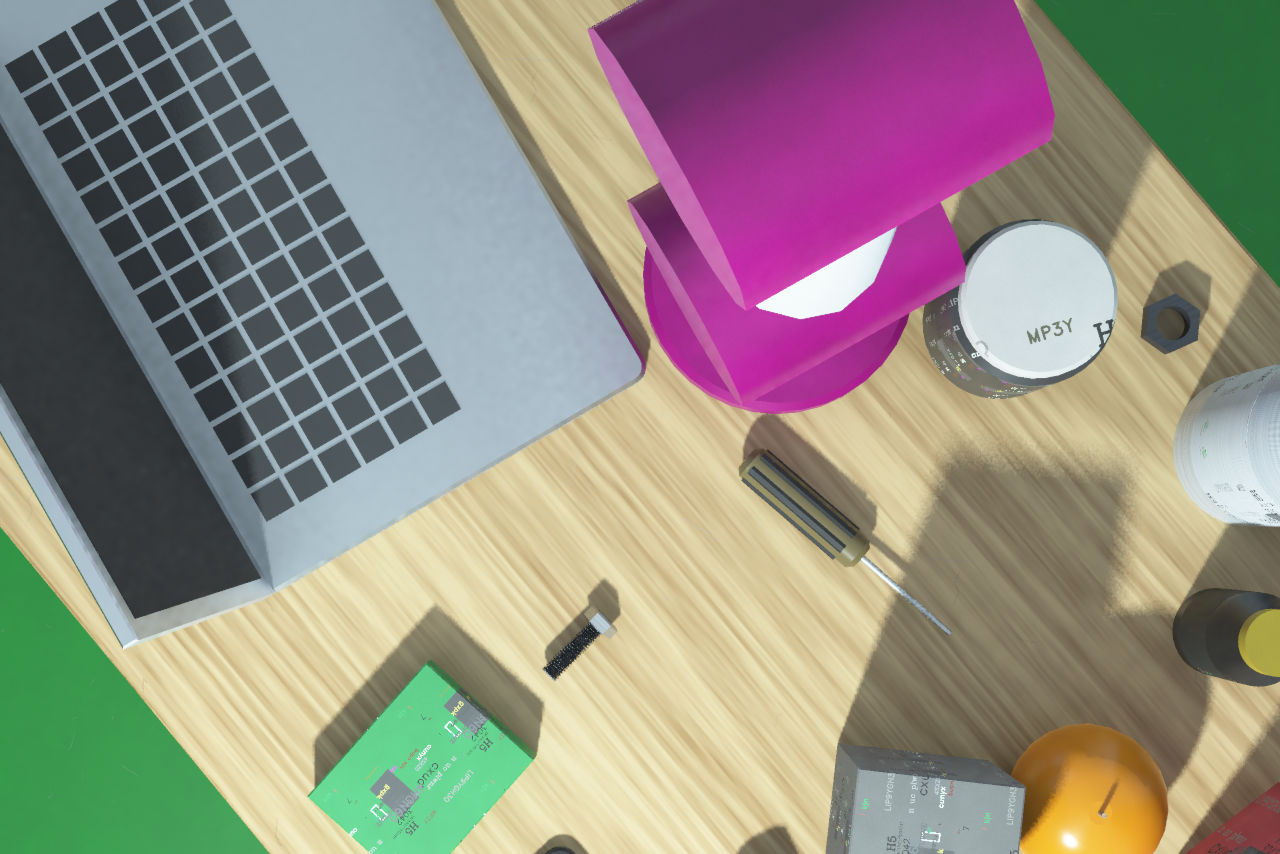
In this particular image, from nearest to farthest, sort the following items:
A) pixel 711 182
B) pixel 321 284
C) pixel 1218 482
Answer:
pixel 711 182, pixel 1218 482, pixel 321 284

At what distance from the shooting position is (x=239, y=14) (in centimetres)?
119.9

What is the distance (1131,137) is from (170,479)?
503 mm

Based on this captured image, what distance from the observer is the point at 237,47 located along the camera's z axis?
119.7 cm

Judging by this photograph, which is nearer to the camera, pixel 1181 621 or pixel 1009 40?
pixel 1009 40

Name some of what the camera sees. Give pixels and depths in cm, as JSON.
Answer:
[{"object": "laptop", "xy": [269, 289], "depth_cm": 119.2}, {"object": "bolt", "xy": [580, 642], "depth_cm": 118.4}]

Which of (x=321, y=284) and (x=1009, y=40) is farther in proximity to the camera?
(x=321, y=284)

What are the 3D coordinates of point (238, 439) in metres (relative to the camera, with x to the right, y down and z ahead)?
(-0.199, 0.006, 1.189)

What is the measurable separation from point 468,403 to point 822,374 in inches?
6.92

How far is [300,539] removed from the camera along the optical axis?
1.19 metres

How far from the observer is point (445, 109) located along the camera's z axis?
1.20 metres

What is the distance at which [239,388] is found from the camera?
119.0cm

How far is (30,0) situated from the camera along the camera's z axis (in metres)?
1.20

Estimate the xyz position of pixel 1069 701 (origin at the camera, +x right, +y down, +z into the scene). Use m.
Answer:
(0.213, 0.136, 1.193)

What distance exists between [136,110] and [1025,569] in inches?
19.61

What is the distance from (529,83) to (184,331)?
0.21 meters

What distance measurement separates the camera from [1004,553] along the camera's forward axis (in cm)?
119.7

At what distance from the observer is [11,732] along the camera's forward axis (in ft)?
6.71
